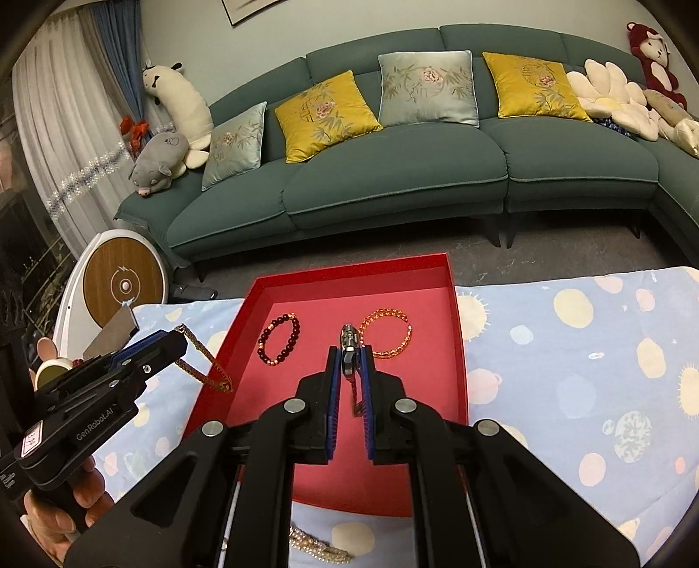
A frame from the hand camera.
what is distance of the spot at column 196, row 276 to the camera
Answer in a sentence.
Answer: By my estimate, the spot at column 196, row 276 is 1.39 m from the camera.
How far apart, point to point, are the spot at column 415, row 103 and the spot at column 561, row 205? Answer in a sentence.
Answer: Going straight from the spot at column 415, row 103 to the spot at column 561, row 205 covers 0.66 m.
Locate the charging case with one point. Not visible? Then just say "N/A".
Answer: N/A
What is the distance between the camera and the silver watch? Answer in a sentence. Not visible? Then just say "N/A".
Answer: Relative to the camera, the silver watch sits at a depth of 0.12 m.
